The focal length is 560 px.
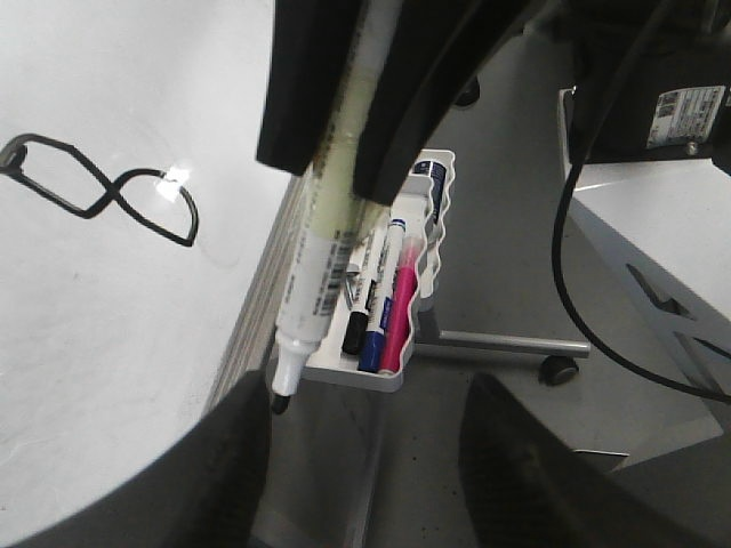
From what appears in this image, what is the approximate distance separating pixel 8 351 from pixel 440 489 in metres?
0.963

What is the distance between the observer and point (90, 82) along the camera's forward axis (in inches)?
10.33

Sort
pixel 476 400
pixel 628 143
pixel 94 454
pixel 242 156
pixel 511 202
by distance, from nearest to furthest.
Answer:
pixel 476 400 → pixel 94 454 → pixel 242 156 → pixel 628 143 → pixel 511 202

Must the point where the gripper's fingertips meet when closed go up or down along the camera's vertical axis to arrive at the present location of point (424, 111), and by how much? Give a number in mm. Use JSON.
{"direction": "up", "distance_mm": 66}

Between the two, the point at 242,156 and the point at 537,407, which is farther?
the point at 537,407

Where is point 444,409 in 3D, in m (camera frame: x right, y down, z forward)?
(0.158, 0.316, 1.131)

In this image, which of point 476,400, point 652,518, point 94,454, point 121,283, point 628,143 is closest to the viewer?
point 652,518

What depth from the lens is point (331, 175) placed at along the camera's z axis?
13.4 centimetres

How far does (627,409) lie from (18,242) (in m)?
1.116

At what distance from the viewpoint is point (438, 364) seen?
1.192 meters

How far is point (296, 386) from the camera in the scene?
0.160 metres

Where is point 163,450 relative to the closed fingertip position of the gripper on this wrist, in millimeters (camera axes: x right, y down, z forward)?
(-28, -5, -37)

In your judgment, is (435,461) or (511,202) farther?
(511,202)

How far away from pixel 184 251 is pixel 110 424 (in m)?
0.081

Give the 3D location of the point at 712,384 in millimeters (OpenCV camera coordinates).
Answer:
(285, 109, 469)

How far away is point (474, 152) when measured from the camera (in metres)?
1.518

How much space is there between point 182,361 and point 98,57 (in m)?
0.149

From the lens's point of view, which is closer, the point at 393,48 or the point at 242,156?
the point at 393,48

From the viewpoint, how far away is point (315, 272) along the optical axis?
0.146 metres

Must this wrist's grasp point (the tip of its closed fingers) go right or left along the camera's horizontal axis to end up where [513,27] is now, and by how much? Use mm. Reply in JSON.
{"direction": "right", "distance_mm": 36}

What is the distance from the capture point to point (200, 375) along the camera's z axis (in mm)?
244

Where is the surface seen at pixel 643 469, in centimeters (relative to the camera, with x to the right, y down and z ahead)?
(31.1, 24.5, 63.8)

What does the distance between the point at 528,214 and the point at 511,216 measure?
0.042 metres

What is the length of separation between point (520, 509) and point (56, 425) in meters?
0.185

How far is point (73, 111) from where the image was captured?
0.253 m

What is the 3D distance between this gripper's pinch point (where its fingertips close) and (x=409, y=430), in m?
1.053

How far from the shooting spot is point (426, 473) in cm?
106.1
